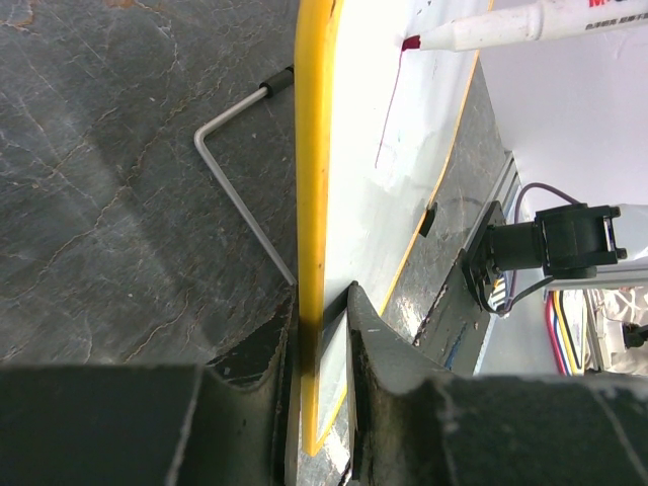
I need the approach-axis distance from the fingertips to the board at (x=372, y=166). I'd say 1.4 cm.
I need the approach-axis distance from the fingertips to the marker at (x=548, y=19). I'd say 2.2 cm.
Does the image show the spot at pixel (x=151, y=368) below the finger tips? Yes.
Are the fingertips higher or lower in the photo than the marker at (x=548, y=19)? The fingertips are lower in the photo.
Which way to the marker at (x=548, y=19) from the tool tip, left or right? The marker at (x=548, y=19)? right.
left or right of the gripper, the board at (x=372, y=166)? My answer: right.
